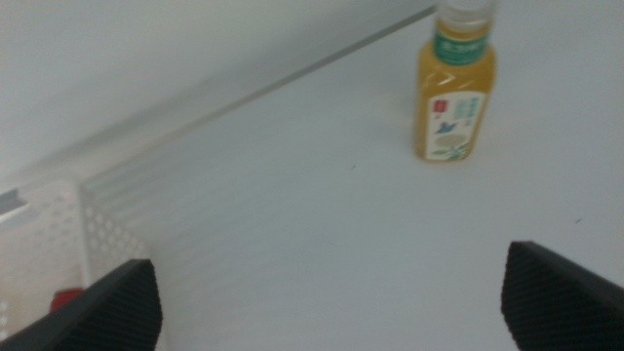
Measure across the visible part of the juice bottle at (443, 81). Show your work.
Actual size ≈ 5.9 cm
Opposite edges: (417, 80), (493, 83)
Size in pixels = √((493 - 417)² + (83 - 80)²) = 76 px
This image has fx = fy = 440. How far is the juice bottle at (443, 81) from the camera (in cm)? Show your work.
Depth = focal length · actual size / size in pixels = 440 · 5.9 / 76 = 34.2 cm
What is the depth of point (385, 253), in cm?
44.3
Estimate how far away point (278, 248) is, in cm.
46.9
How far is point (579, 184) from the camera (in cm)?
43.0
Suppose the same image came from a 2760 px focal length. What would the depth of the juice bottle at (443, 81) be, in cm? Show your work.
Depth = focal length · actual size / size in pixels = 2760 · 5.9 / 76 = 214.3 cm
